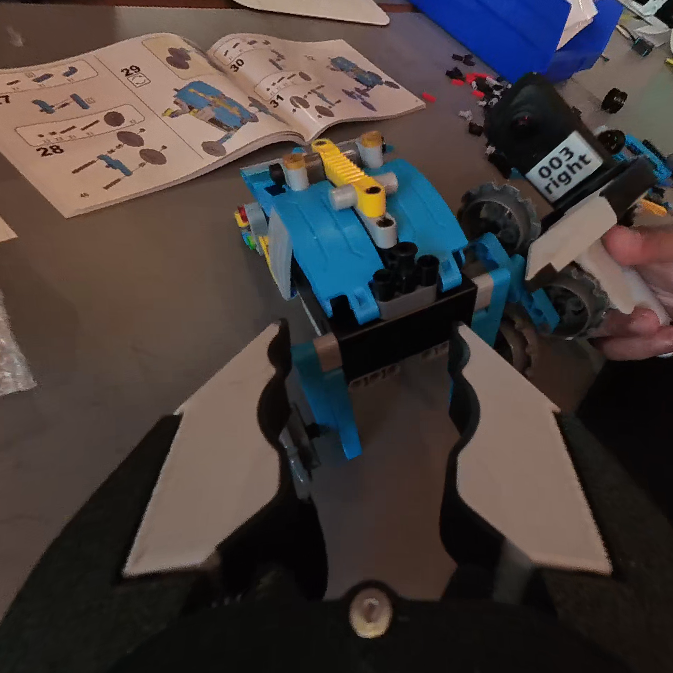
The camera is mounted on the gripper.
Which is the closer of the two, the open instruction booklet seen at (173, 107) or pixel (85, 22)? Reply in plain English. In the comparison between the open instruction booklet seen at (173, 107) and pixel (85, 22), the closer to the camera is the open instruction booklet seen at (173, 107).
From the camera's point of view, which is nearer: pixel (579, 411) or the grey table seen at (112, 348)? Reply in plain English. In the comparison between pixel (579, 411) and the grey table seen at (112, 348), the closer to the camera is the grey table seen at (112, 348).
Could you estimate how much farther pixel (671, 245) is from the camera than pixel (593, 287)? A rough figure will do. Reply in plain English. Taking pixel (593, 287) as the reference, pixel (671, 245) is farther away by 31 mm.
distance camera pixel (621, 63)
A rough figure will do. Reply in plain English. The camera sees pixel (621, 63) at a depth of 821 mm.
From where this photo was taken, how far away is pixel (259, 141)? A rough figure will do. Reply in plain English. Pixel (259, 141) appears at a camera distance of 298 mm.
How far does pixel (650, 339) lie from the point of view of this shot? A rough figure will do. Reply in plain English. The range from the camera to pixel (650, 339) is 213 mm.
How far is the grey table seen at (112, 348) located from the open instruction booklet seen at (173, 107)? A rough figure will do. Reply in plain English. Measured in 3D, the distance from the grey table seen at (112, 348) to the open instruction booklet seen at (173, 107) is 192 mm.
